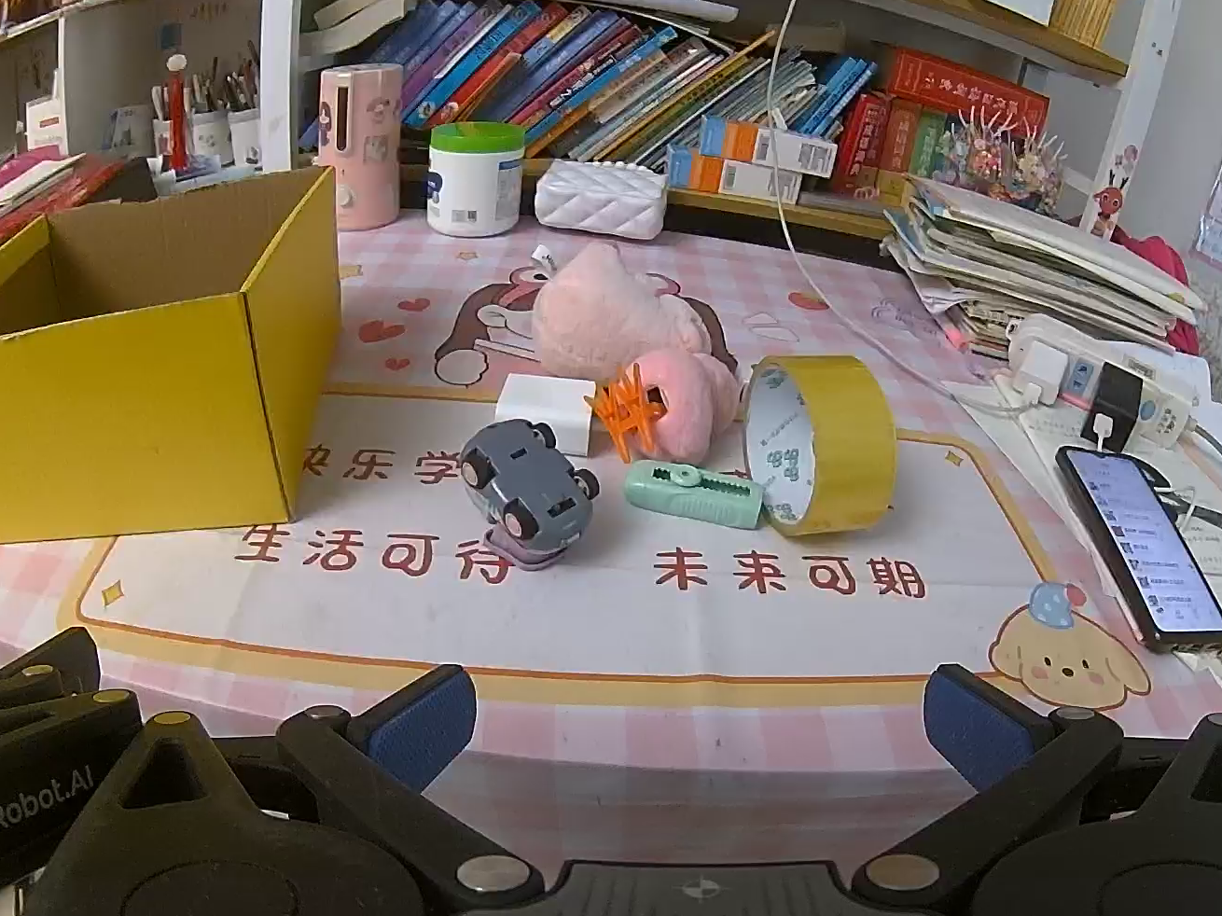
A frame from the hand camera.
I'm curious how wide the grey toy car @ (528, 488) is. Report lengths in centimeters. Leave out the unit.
4
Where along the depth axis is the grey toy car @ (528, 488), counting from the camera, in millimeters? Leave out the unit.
280
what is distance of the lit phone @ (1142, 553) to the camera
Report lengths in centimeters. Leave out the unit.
35
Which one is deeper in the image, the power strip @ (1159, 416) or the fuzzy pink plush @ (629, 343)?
power strip
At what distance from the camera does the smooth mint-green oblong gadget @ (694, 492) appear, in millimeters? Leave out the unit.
336
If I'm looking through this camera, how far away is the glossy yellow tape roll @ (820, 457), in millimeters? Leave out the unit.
299
